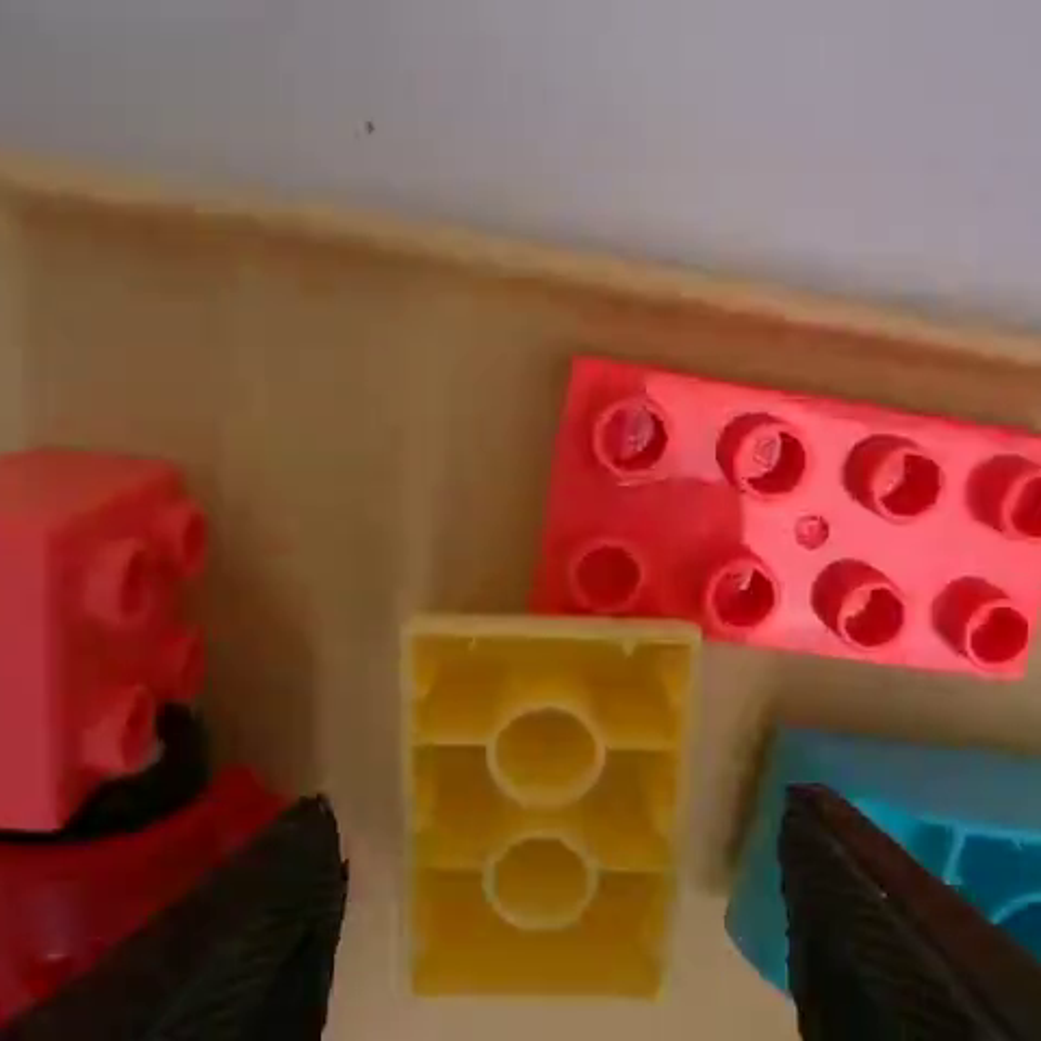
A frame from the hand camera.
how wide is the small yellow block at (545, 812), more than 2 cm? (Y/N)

Y

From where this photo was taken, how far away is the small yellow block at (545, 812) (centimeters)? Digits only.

9.8

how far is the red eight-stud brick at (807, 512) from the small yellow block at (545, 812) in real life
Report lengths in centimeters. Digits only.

4.7

